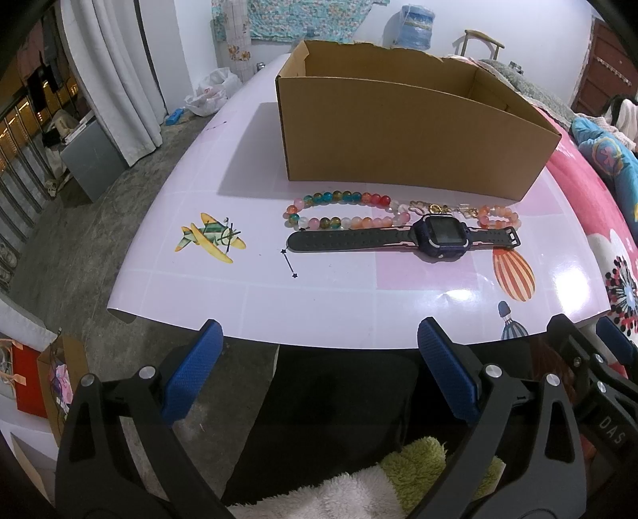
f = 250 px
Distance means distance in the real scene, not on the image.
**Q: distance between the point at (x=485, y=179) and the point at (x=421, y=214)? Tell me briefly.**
Close to 10.1 centimeters.

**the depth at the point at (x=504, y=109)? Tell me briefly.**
Somewhere near 23.3 centimeters.

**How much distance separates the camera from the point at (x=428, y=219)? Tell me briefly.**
The point at (x=428, y=219) sits about 20.7 centimeters away.

